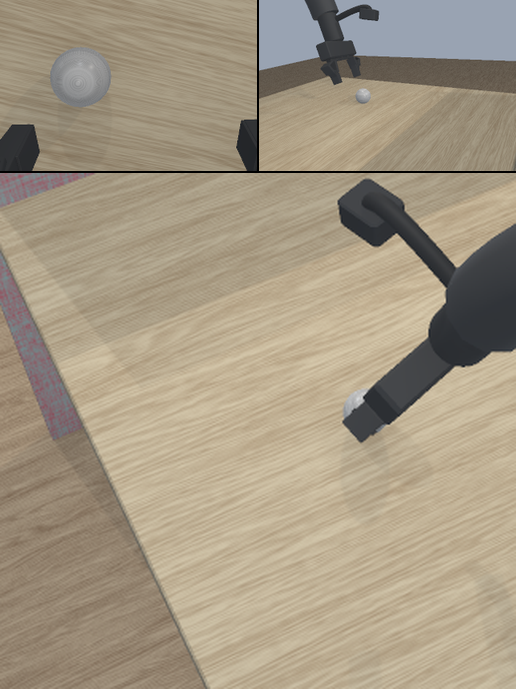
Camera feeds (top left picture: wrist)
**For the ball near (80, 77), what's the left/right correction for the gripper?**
1.3 in to the left

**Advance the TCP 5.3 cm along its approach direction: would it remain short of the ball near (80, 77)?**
no

